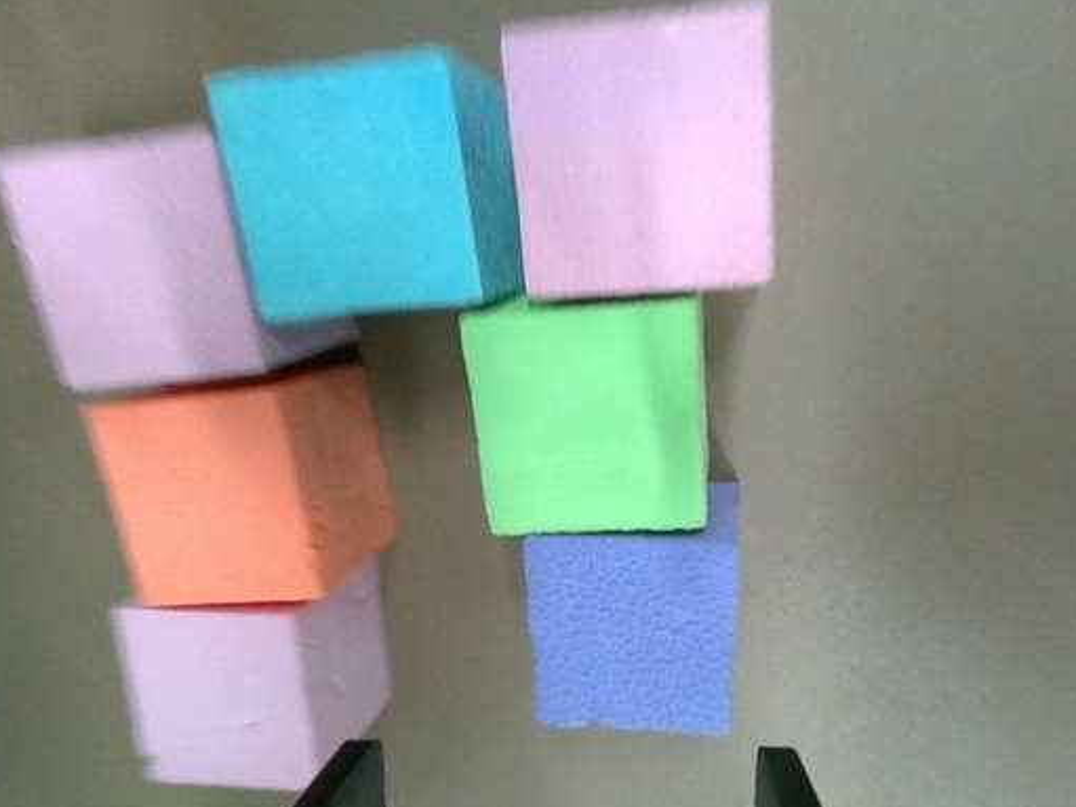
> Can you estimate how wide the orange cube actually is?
8.2 centimeters
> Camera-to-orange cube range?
22.2 centimeters
